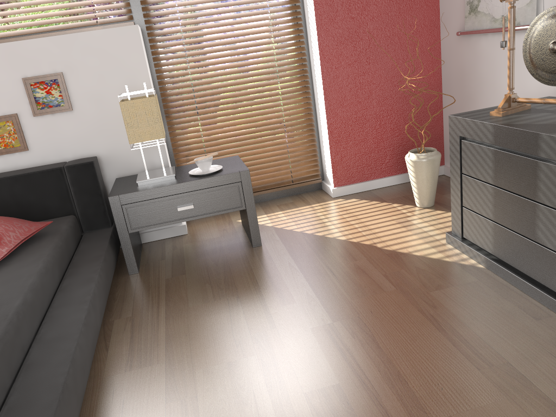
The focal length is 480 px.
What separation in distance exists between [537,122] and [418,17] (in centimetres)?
152

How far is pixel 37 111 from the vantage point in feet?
8.35

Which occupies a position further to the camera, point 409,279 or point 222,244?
point 222,244

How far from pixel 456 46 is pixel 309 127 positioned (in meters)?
1.01

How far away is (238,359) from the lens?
5.46 feet

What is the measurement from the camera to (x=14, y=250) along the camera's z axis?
2130 mm

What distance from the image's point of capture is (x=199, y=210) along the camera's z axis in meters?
2.45

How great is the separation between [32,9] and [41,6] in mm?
72

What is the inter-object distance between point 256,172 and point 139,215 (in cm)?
102

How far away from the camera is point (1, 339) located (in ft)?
4.64

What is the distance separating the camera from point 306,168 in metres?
3.27

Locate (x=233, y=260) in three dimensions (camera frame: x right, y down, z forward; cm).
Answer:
(-23, 27, 245)

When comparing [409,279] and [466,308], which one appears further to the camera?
[409,279]

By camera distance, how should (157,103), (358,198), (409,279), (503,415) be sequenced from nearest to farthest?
(503,415), (409,279), (157,103), (358,198)

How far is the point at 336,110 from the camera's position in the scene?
301cm

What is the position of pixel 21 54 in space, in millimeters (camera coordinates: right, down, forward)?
(-1308, -787, 2461)

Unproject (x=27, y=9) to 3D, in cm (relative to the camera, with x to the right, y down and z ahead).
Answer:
(-138, -110, 266)

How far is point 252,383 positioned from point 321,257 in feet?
2.98

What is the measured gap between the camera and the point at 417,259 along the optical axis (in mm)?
2169

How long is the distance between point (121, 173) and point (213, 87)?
0.78m

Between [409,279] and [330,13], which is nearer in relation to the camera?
[409,279]

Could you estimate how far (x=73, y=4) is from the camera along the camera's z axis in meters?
2.69

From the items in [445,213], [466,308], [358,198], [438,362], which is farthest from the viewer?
[358,198]
